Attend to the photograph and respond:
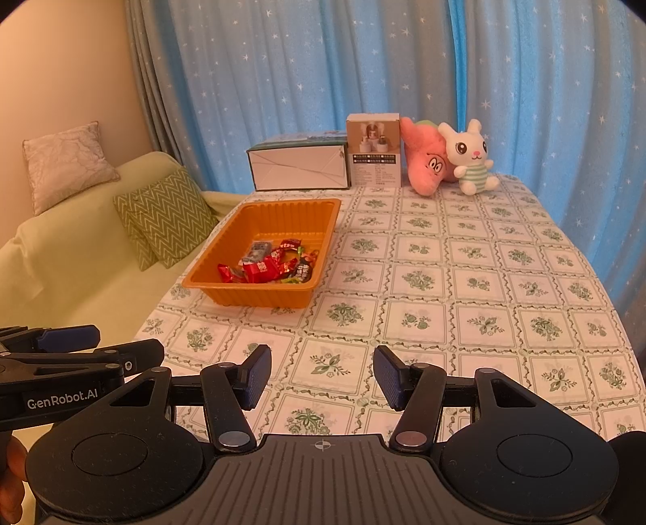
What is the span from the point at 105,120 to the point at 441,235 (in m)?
1.72

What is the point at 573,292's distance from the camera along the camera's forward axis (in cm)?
38.1

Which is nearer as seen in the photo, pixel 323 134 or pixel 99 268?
pixel 323 134

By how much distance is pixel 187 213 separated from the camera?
128.4 centimetres

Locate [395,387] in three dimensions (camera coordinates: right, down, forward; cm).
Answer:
(2.5, 3.7, 9.6)

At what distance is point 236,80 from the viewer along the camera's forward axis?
1062mm

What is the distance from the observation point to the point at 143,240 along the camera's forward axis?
3.947ft

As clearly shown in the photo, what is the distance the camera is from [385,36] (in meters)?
0.72

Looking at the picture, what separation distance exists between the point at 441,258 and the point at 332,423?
0.34m

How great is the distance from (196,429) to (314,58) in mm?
1116

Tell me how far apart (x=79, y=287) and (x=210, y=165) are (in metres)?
0.90

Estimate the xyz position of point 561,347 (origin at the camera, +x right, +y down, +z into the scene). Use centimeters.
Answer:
(33.0, 9.3, 31.3)

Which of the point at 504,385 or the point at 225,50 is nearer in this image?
the point at 504,385

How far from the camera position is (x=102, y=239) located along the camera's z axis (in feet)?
3.61

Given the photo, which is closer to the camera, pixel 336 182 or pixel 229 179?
pixel 336 182

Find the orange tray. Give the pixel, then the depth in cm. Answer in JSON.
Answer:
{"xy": [259, 297], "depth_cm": 43.6}

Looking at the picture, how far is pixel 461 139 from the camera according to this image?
0.62 meters

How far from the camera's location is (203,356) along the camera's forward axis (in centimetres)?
39.4
